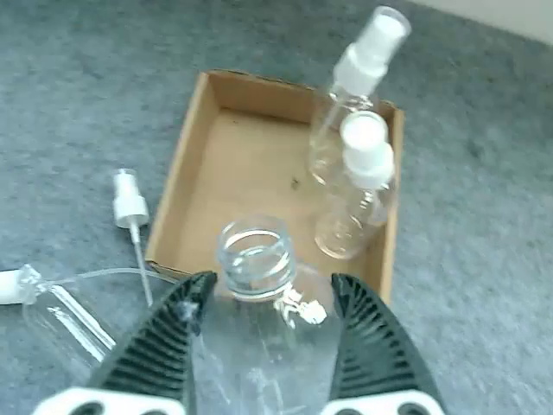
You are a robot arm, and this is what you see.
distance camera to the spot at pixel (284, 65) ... 35 centimeters
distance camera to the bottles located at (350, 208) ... 22 centimeters
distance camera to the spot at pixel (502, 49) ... 37 centimeters
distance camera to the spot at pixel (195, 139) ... 29 centimeters
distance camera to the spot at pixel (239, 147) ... 32 centimeters
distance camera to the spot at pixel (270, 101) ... 31 centimeters
